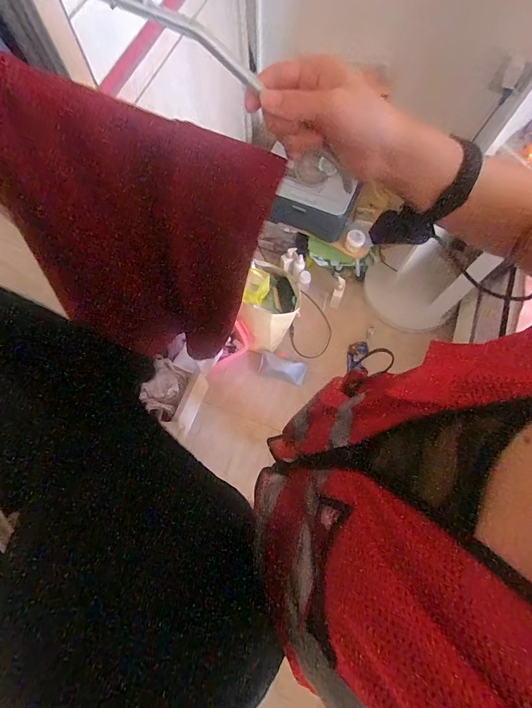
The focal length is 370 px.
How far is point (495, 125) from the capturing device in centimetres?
119.2

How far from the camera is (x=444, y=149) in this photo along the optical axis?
0.312 m

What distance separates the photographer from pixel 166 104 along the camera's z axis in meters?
0.893

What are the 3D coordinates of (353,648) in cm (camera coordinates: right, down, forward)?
(5.0, 17.1, 21.3)

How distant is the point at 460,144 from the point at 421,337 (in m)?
1.335

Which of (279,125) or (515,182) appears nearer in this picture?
(279,125)

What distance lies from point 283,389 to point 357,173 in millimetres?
1198

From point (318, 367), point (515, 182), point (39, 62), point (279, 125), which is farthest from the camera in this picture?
point (318, 367)

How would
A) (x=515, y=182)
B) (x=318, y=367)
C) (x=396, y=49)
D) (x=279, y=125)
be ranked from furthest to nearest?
(x=318, y=367)
(x=396, y=49)
(x=515, y=182)
(x=279, y=125)

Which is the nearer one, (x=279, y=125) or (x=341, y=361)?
(x=279, y=125)

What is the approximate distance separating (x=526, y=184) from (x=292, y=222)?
741 mm

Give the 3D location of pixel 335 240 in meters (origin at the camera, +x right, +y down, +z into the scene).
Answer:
(0.269, -0.436, 1.416)

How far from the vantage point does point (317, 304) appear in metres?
1.595

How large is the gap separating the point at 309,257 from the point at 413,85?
65.0cm

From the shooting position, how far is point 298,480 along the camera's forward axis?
0.432 m

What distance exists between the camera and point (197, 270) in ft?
2.069

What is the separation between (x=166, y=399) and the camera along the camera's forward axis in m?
1.038

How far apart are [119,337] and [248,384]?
78.7 cm

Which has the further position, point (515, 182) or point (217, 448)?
point (217, 448)

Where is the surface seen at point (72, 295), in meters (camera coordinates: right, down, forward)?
(-0.319, -0.097, 0.607)

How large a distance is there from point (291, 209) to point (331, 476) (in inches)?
46.04

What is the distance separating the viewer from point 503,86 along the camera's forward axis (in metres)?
1.078

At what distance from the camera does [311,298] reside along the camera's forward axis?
5.226ft
